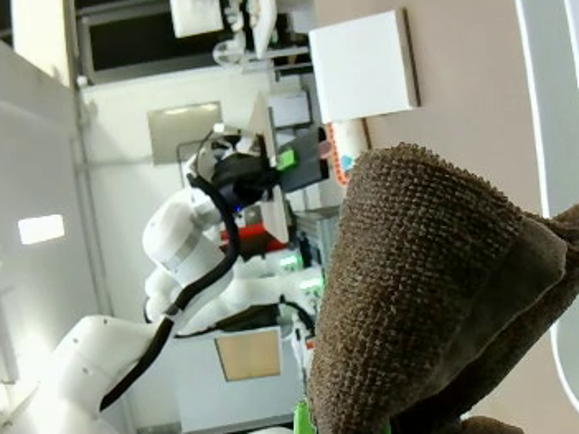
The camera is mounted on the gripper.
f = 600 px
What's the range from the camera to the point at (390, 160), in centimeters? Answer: Around 11.4 centimeters.
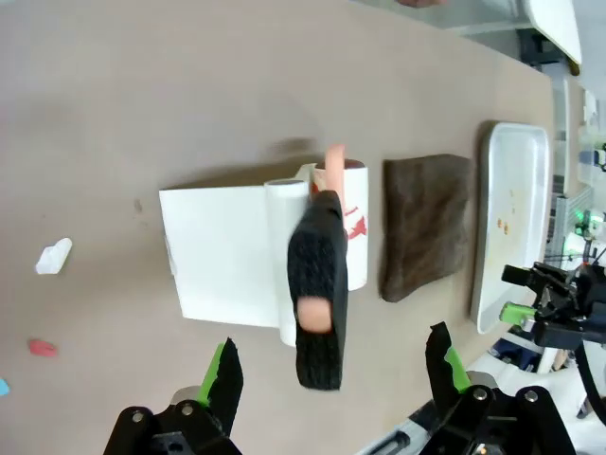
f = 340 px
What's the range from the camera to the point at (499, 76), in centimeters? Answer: Around 46.6 centimeters.
